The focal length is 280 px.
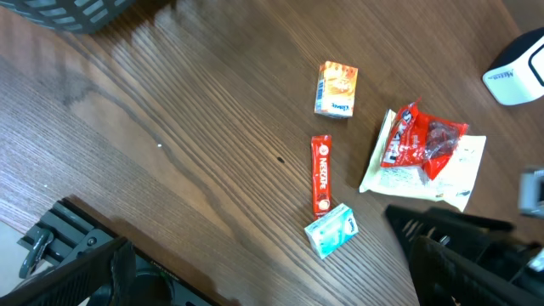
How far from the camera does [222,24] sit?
374 millimetres

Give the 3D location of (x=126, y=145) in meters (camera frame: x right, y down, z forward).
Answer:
(-0.184, -0.010, 0.346)

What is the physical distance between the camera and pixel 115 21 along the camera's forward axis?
1.104ft

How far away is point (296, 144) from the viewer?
1.354ft

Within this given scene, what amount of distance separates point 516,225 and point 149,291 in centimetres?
68.9

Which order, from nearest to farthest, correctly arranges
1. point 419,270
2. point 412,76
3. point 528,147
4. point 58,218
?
1. point 419,270
2. point 58,218
3. point 412,76
4. point 528,147

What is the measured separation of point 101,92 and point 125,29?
0.084 metres

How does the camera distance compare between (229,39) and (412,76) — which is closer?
(229,39)

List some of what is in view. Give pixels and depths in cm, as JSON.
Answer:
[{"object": "white pouch", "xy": [457, 176], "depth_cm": 44.5}, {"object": "red stick pack", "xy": [322, 173], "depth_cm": 41.4}]

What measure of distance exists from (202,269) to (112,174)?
0.571ft

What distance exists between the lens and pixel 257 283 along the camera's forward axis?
405 millimetres

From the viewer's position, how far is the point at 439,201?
0.497 m

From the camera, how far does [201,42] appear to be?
36.7 cm

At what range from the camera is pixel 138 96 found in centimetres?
34.8

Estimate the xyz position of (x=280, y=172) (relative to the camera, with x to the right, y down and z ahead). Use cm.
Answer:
(1.1, 2.8, 40.7)

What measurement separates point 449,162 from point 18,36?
610 mm

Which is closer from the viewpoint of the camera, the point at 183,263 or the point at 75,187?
the point at 75,187

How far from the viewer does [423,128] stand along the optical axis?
1.307 feet
